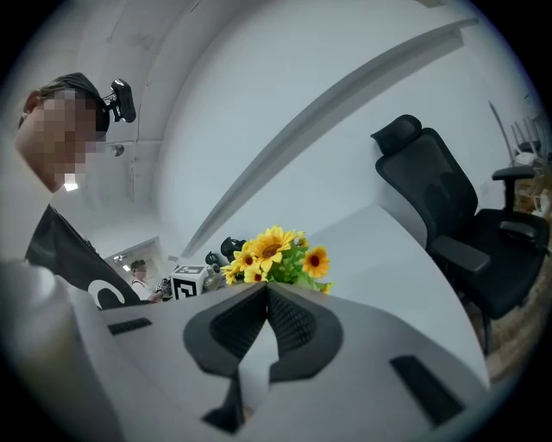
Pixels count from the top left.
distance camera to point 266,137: 763 millimetres
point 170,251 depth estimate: 2229 millimetres
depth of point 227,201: 1294 millimetres
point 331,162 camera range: 768 millimetres
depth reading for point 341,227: 741 millimetres
